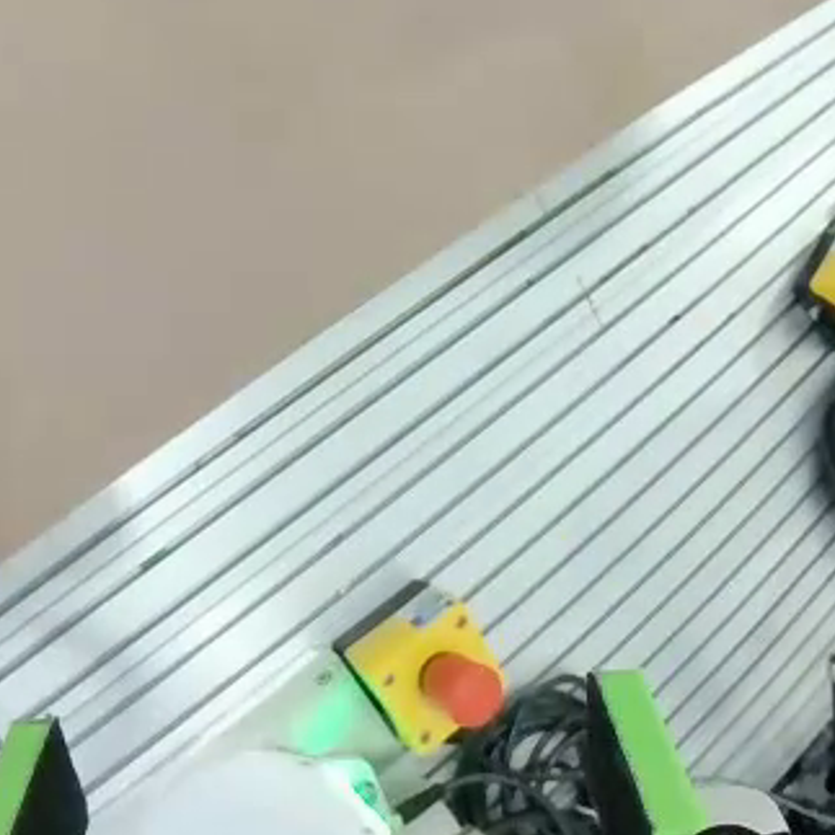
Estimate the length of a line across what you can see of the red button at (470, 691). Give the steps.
Physical span ≈ 5.0 cm
Opposite edges: (432, 657), (495, 714)
Span in pixels = √((495 − 432)² + (714 − 657)²) = 85 px
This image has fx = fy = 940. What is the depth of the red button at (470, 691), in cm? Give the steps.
Depth = focal length × physical span / span in pixels = 940 × 5.0 / 85 = 55.3 cm
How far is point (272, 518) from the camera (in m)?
0.567
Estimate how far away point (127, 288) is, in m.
0.384
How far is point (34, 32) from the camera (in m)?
0.355
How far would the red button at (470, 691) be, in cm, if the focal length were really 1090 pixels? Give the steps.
Depth = focal length × physical span / span in pixels = 1090 × 5.0 / 85 = 64.1 cm
